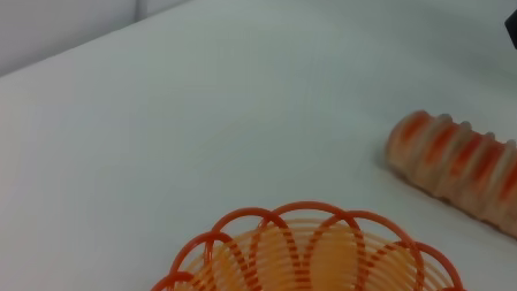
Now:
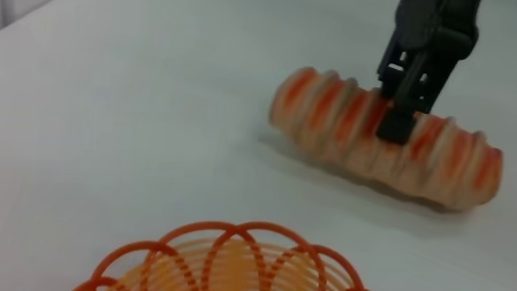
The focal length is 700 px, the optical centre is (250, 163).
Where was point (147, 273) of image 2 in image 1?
[258, 239]
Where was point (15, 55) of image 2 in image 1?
[144, 46]
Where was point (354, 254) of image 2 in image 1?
hidden
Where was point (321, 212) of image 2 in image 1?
[418, 224]
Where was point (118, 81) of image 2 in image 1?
[234, 80]
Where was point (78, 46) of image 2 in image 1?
[201, 46]
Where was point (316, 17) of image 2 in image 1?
[425, 51]
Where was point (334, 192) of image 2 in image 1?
[432, 208]
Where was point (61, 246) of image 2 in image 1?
[173, 213]
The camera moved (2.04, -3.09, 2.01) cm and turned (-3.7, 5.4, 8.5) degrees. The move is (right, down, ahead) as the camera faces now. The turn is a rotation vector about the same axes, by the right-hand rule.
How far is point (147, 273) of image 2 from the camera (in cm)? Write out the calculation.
In image 1: (258, 239)
Lens distortion: small
Without the rotation = (258, 239) rotated by (3.7, -5.4, -8.5) degrees = (200, 197)
Shift in y = 197 - 273 = -76 px
Pixels from centre = 197 - 163 = 34 px
Depth = (focal length * move down - pixels from centre * move ahead) / shift = (700 * (-3.09) - 34 * 2.01) / (-76) = (-2163 - 68.34) / (-76) = -2231.34 / (-76) = 29.4 cm
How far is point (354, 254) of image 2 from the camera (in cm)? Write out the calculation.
In image 1: hidden, so can't triangulate
Depth ≈ 37.0 cm
